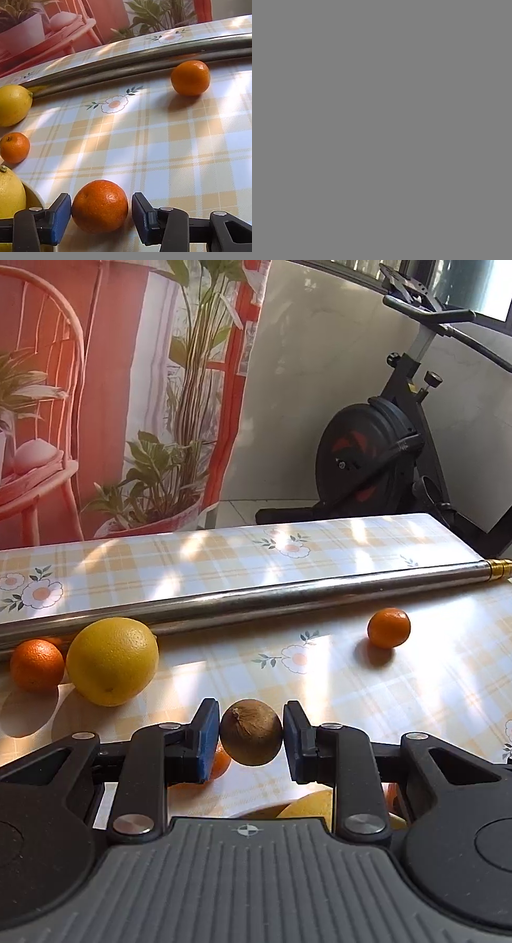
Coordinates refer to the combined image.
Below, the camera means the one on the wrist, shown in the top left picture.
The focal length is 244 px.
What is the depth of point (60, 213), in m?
0.109
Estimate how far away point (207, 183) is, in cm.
16.1
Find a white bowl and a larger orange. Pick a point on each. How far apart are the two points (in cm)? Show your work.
White bowl: pixel (38, 197), depth ≈ 17.4 cm
Larger orange: pixel (100, 205), depth ≈ 13.0 cm
Difference across the image ≈ 4.7 cm
Depth difference = 17.4 - 13.0 = 4.4 cm
Straight-line distance = √(difference across the image² + depth difference²) = √(4.7² + 4.4²) = 6.4 cm
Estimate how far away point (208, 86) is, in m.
0.213
